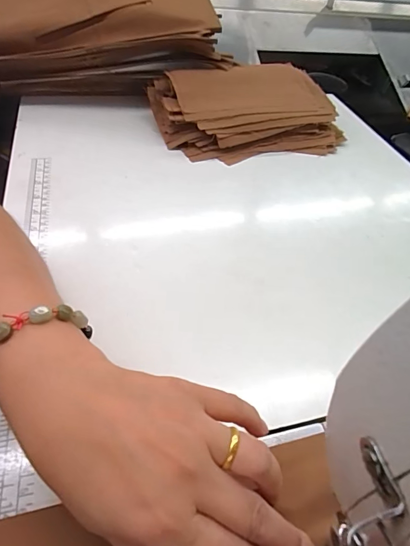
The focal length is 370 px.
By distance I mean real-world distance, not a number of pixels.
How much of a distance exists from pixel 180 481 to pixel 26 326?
0.118 metres

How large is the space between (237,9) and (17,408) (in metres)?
0.962

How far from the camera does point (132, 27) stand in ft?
1.626

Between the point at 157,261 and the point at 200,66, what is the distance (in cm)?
29.2

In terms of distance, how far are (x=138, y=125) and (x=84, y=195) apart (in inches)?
4.98

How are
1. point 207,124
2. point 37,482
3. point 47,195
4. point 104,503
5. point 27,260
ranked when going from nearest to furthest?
1. point 104,503
2. point 37,482
3. point 27,260
4. point 47,195
5. point 207,124

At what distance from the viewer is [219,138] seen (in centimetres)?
46.9

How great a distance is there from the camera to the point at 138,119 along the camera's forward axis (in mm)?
509

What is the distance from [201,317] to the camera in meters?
0.560

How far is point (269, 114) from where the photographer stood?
490 mm

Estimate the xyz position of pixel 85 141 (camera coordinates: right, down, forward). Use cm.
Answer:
(-15.9, -17.7, 46.4)

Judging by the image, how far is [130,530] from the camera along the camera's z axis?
0.179 meters

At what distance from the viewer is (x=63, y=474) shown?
0.183 meters

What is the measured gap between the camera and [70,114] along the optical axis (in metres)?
0.492

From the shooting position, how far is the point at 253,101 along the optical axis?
49.2cm

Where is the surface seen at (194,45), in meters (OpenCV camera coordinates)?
(-0.015, -0.320, 0.480)

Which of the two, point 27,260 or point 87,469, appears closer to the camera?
point 87,469

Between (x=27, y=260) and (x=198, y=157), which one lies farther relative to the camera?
(x=198, y=157)

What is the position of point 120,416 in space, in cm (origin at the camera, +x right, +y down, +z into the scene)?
(-4.4, 7.2, 19.5)

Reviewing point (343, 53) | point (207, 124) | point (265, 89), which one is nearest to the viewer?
point (207, 124)

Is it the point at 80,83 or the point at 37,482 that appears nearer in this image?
the point at 37,482

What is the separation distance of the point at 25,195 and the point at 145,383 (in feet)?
0.903

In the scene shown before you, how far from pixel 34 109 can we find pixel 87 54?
0.107 meters
